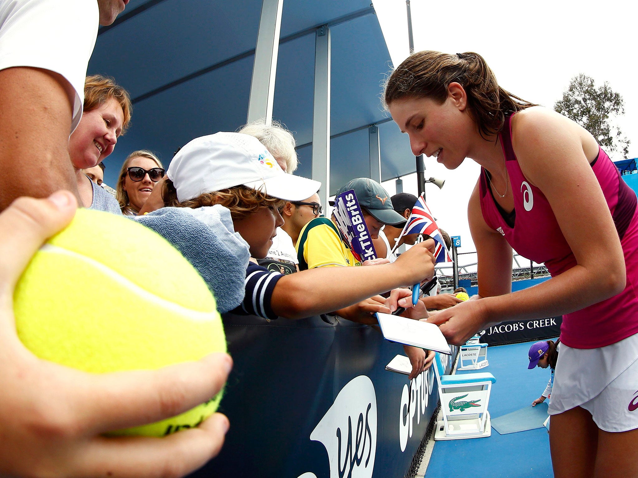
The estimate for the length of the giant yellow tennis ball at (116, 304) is 221 mm.
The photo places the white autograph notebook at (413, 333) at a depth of 1062 mm.
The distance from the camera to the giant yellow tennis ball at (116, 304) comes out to 477 mm.
